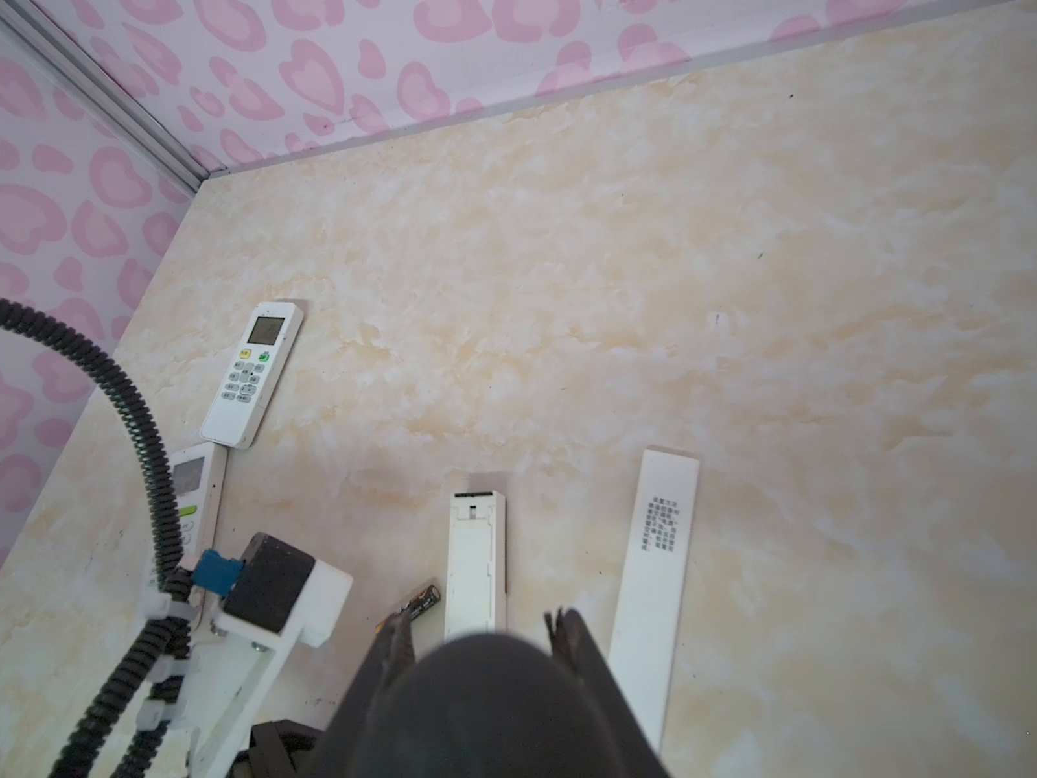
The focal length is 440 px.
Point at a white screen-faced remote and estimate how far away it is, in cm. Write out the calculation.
Position in the image: (255, 368)
Edge pixels: (222, 444), (283, 302)
Size in the image = √((283 − 222)² + (444 − 302)²) = 155 px
True size ≈ 13.0 cm
Distance from the camera = focal length × true size / size in the image = 440 × 13.0 / 155 = 36.9 cm
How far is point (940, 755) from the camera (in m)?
0.169
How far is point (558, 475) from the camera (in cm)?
26.7
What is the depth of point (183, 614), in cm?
16.9
